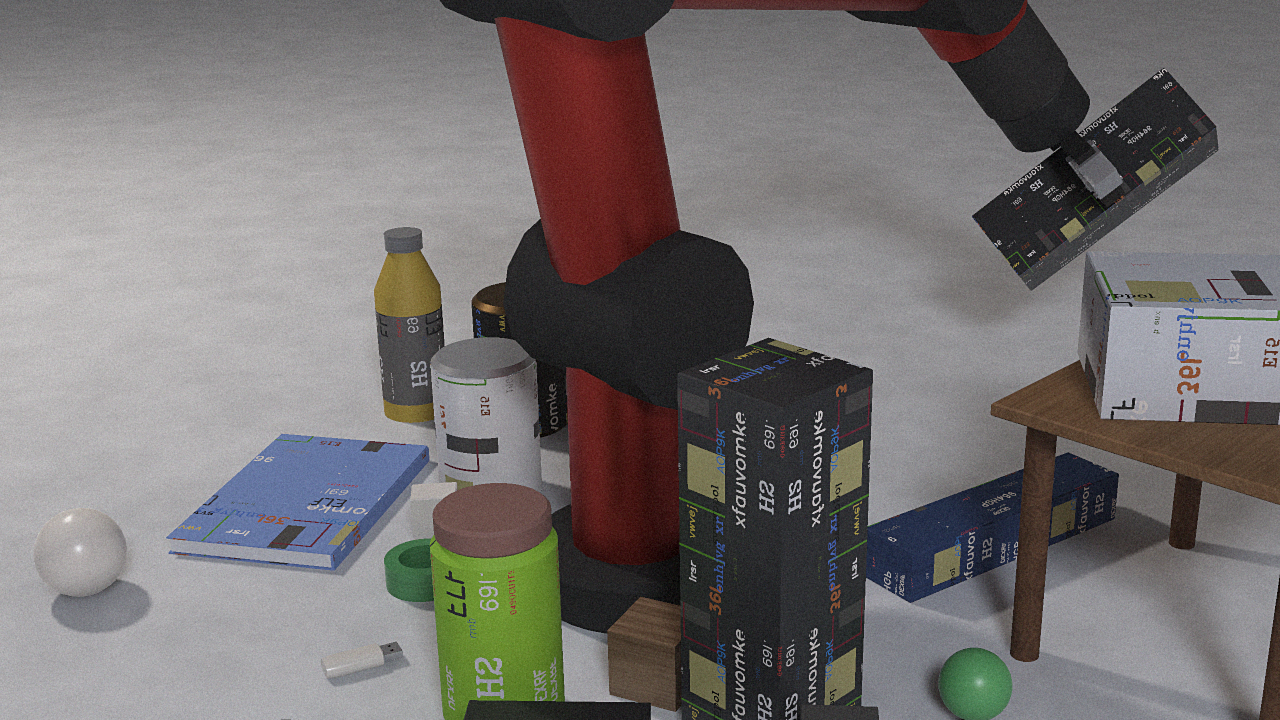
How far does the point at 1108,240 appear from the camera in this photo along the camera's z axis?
1.69 meters

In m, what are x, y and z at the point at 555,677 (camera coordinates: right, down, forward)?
(-0.046, 0.172, 0.843)

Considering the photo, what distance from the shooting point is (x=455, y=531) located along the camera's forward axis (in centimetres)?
79.9

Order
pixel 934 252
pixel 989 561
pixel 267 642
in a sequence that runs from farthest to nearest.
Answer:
pixel 934 252
pixel 989 561
pixel 267 642

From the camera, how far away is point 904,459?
1175 mm

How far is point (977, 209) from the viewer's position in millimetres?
1819

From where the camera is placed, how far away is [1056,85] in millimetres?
1181

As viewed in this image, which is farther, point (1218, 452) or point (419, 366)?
point (419, 366)

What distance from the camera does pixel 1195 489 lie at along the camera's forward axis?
1.02 meters

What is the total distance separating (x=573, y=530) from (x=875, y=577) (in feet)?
0.65

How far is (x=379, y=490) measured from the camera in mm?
1114

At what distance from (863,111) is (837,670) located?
162.5 centimetres

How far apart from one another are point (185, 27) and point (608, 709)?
2.78 m

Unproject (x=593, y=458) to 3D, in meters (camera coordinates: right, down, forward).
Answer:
(-0.028, 0.060, 0.939)

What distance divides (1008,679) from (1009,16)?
20.47 inches

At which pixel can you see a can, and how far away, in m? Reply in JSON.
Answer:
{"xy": [486, 413], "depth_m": 1.070}

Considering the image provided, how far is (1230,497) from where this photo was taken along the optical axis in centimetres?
110.4

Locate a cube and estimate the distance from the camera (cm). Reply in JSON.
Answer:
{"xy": [647, 654], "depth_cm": 86.4}

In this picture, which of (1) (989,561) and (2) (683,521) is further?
(1) (989,561)
